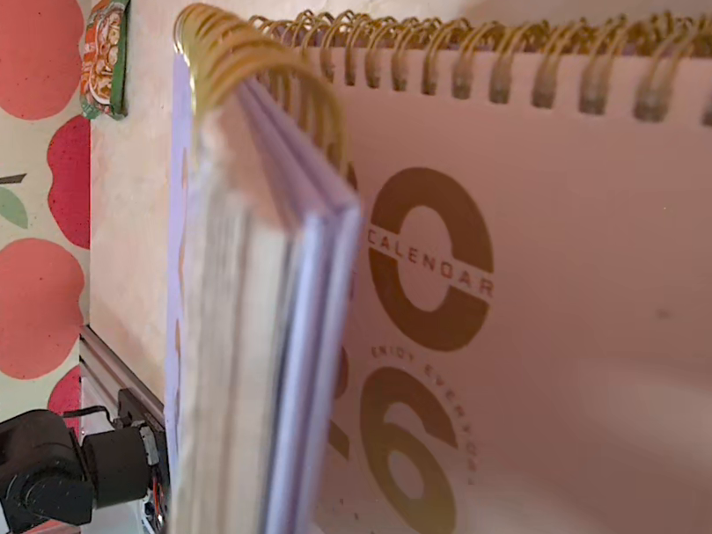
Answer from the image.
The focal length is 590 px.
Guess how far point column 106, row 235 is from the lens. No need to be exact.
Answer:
approximately 67 cm
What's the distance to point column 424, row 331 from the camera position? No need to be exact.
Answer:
approximately 14 cm
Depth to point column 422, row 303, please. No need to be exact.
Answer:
approximately 14 cm
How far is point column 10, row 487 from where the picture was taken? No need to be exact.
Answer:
approximately 43 cm
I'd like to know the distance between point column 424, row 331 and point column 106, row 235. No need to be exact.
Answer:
approximately 63 cm
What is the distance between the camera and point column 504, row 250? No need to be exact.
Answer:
approximately 12 cm
